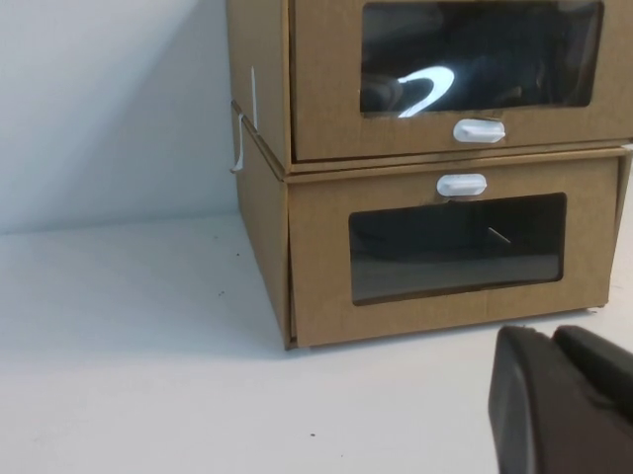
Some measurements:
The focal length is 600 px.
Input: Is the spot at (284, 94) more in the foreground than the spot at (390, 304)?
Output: yes
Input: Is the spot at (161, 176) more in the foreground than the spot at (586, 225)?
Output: no
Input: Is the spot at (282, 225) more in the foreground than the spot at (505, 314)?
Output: yes
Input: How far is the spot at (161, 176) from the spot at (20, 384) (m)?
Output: Best guess: 0.319 m.
